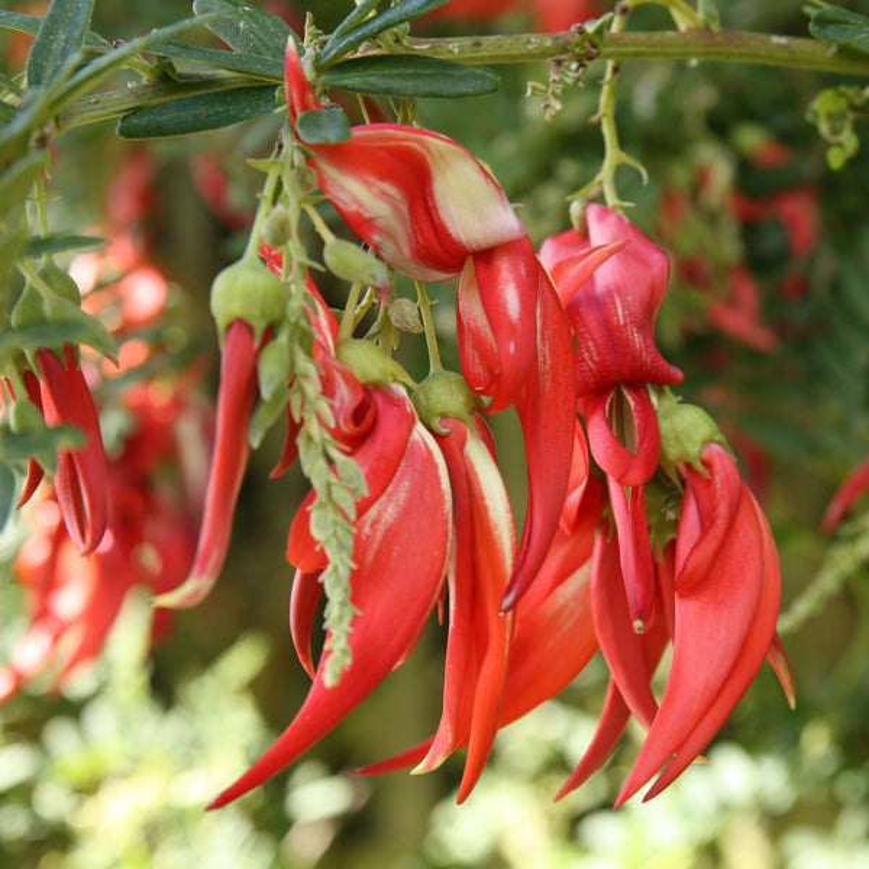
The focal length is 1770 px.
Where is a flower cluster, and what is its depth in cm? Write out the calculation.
Pixel: (455, 488)
Opposite edges: (287, 54), (675, 772)
Apparent size = √((675 - 287)² + (772 - 54)²) = 816 px
Real size ≈ 11.0 cm
Distance from the camera = focal length · real size / apparent size = 1770 · 11.0 / 816 = 23.9 cm
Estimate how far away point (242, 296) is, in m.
0.21
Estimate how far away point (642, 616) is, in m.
0.25
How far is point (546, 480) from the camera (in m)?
0.23
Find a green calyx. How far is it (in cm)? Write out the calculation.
Pixel: (684, 433)
Opposite edges: (668, 390), (678, 481)
Apparent size = √((678 - 668)² + (481 - 390)²) = 92 px
Real size ≈ 1.4 cm
Distance from the camera = focal length · real size / apparent size = 1770 · 1.4 / 92 = 26.9 cm
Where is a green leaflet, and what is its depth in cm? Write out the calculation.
Pixel: (410, 77)
Opposite edges: (322, 74), (498, 80)
Apparent size = √((498 - 322)² + (80 - 74)²) = 176 px
Real size ≈ 2.5 cm
Distance from the camera = focal length · real size / apparent size = 1770 · 2.5 / 176 = 25.1 cm
